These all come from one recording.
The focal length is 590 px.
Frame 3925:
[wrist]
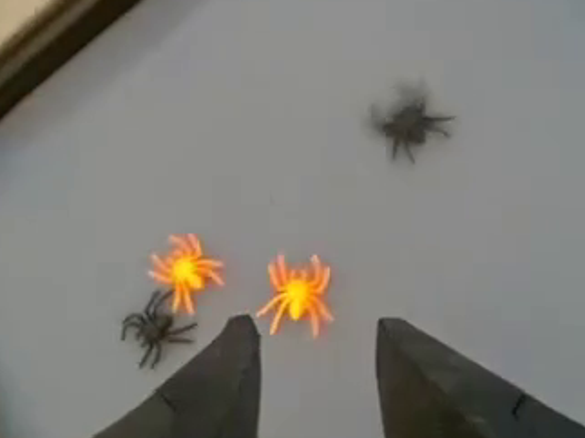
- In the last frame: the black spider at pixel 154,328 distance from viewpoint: 25.7 centimeters
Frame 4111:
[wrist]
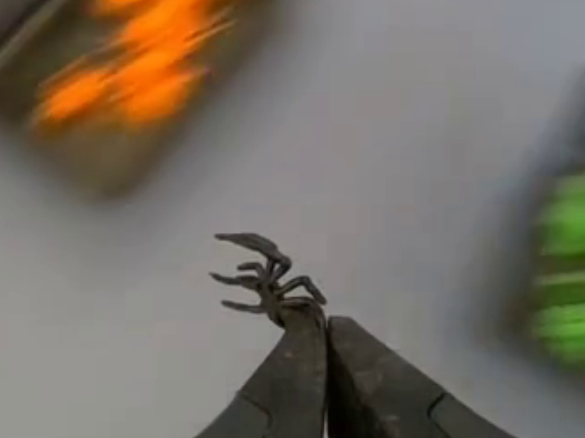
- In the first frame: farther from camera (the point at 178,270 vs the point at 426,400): the point at 178,270
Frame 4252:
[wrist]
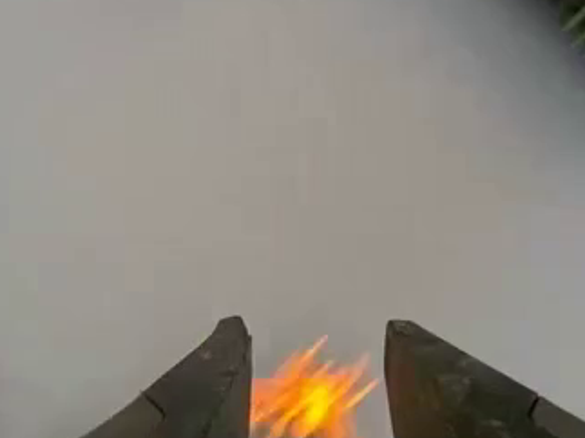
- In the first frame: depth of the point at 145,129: 28.1 centimeters
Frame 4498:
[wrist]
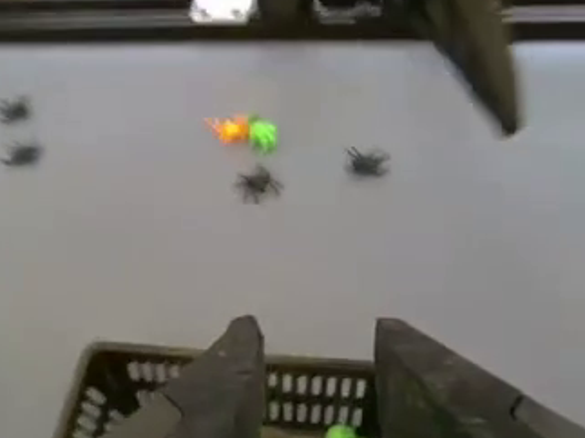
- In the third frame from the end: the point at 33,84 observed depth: 24.5 centimeters
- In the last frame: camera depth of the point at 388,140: 45.5 centimeters
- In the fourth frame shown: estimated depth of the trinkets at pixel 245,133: 46.2 centimeters
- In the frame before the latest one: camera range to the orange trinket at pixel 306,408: 17.9 centimeters
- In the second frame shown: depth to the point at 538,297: 24.2 centimeters
